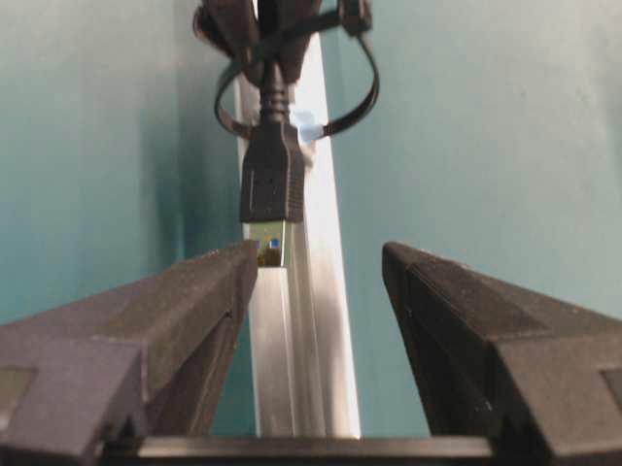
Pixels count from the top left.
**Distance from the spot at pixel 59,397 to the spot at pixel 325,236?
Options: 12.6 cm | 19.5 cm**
12.6 cm

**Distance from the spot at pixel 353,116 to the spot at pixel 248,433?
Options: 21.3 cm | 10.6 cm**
10.6 cm

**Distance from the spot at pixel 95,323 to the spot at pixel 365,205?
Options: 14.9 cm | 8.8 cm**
14.9 cm

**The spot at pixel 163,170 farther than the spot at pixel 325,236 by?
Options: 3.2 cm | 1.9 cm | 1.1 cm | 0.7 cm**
3.2 cm

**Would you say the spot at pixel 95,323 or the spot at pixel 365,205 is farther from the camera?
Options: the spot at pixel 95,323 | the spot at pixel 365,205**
the spot at pixel 365,205

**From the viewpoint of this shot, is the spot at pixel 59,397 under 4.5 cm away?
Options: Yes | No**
No

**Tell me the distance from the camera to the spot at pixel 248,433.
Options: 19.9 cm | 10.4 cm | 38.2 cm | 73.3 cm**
19.9 cm

